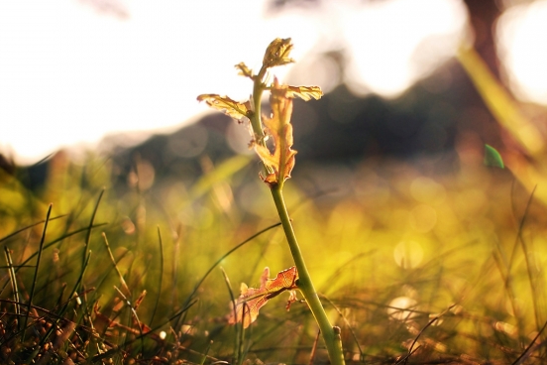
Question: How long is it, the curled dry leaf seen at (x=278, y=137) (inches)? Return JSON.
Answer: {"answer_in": 1.2}

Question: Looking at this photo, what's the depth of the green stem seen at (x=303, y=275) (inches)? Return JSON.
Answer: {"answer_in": 9.0}

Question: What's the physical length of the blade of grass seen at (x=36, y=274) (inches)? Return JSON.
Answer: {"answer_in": 2.0}

